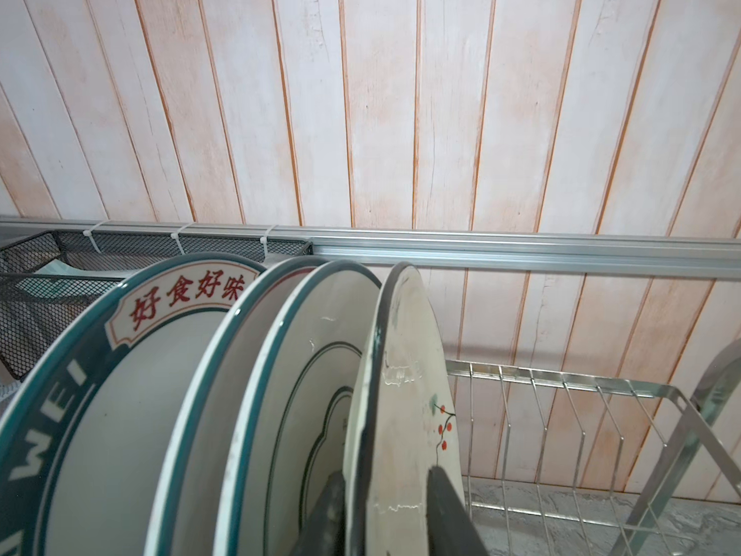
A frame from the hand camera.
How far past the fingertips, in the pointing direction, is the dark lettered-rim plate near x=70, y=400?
Around 2.5 cm.
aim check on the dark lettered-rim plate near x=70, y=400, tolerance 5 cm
Nope.
